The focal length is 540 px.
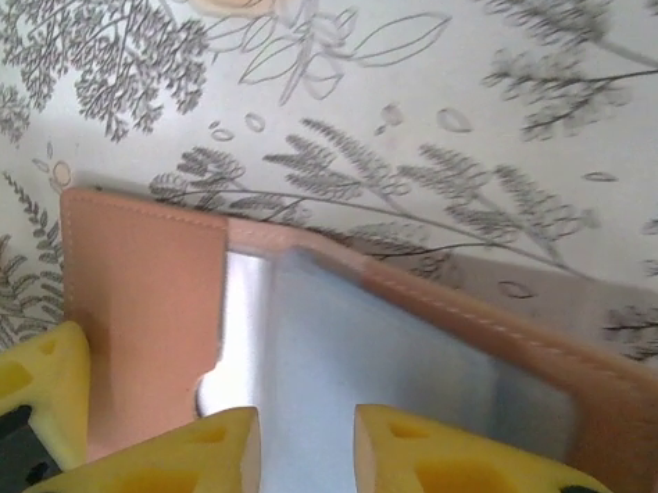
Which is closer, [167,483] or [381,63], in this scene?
[167,483]

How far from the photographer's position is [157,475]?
0.07 meters

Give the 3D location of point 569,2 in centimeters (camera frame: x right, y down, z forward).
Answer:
(4.4, -4.5, 9.9)

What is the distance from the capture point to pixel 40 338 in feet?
0.48

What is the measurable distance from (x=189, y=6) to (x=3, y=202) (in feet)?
0.33

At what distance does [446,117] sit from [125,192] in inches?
3.66

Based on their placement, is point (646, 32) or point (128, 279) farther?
point (128, 279)

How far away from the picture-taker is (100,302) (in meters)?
0.16

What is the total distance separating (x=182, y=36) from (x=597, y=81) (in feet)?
0.31

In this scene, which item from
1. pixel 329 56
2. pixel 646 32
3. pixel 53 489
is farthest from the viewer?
pixel 329 56

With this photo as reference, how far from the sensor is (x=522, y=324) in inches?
4.43

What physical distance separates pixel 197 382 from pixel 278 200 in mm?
58

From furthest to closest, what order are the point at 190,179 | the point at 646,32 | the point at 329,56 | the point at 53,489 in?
1. the point at 190,179
2. the point at 329,56
3. the point at 646,32
4. the point at 53,489

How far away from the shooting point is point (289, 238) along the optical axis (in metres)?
0.13

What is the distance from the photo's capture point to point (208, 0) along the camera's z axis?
0.423 ft

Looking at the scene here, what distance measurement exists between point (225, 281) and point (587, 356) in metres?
0.09

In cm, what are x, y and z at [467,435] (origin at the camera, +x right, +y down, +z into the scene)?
(1.9, 2.7, 7.9)

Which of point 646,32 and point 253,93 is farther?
point 253,93

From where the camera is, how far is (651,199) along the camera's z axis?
0.331ft

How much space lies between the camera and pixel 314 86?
123mm

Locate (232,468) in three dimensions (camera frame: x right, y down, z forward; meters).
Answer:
(-0.012, 0.028, 0.069)

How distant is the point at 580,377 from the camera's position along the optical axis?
0.11 m

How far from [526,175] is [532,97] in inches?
0.59
